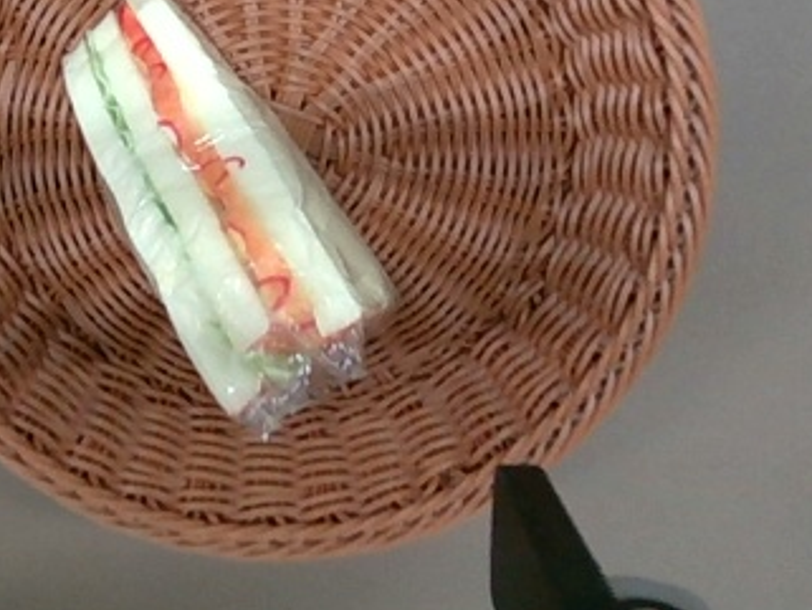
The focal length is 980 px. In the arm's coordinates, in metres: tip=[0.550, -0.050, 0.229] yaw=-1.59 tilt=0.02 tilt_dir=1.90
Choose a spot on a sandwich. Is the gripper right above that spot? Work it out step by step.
Sandwich: pixel (221, 208)
Where the gripper would land: (245, 291)
Offset right in the image ≈ -0.007 m
Offset up in the image ≈ 0.019 m
Image right, in the arm's axes = (cos(yaw), sin(yaw)) = (cos(-1.59), sin(-1.59)) = (-0.019, -1.000)
Image up, in the arm's axes = (-sin(yaw), cos(yaw)) = (1.000, -0.019)
Move = offset right · image right + offset up · image up = -0.007 · (-0.019, -1.000) + 0.019 · (1.000, -0.019) = (0.019, 0.007) m
Goal = tip + move = (0.550, -0.050) + (0.019, 0.007) = (0.569, -0.043) m
Length of the move = √(0.019² + 0.007²) = 0.02025 m
Lined up (within 0.02 m)? 0.02025 ≥ 0.02, so no
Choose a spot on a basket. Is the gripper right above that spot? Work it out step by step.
Basket: pixel (532, 51)
Where the gripper would land: (245, 291)
Offset right in the image ≈ 0.101 m
Offset up in the image ≈ 0.058 m
Image right, in the arm's axes = (cos(yaw), sin(yaw)) = (cos(-1.59), sin(-1.59)) = (-0.019, -1.000)
Image up, in the arm's axes = (-sin(yaw), cos(yaw)) = (1.000, -0.019)
Move = offset right · image right + offset up · image up = 0.101 · (-0.019, -1.000) + 0.058 · (1.000, -0.019) = (0.056, -0.102) m
Goal = tip + move = (0.550, -0.050) + (0.056, -0.102) = (0.606, -0.152) m
Length of the move = √(0.056² + (-0.102)²) = 0.116 m
Lined up (within 0.02 m)? 0.116 ≥ 0.02, so no
